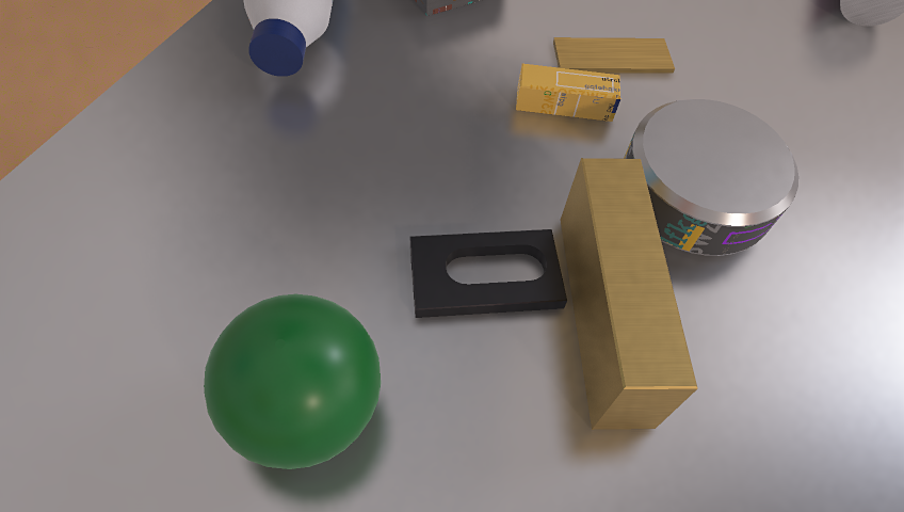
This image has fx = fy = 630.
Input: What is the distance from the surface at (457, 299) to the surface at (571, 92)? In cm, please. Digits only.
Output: 15
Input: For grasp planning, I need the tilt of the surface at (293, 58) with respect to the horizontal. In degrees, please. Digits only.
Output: 90
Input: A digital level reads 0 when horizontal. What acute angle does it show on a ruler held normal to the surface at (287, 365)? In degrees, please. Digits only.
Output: 78
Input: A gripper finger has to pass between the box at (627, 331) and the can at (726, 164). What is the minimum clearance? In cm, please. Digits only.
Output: 1
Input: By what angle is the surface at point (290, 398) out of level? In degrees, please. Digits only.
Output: 36
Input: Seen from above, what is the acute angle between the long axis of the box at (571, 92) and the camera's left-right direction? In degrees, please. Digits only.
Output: 6
